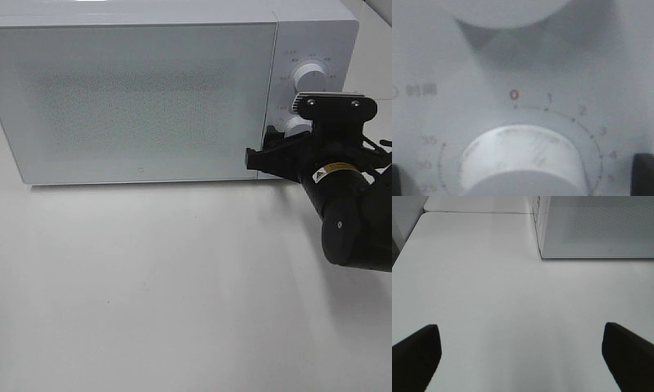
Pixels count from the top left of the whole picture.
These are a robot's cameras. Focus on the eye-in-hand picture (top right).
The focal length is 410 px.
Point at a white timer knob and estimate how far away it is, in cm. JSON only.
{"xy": [523, 194], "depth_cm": 10.6}
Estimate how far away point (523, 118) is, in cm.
11.3
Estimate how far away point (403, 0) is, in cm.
9.4
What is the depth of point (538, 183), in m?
0.105
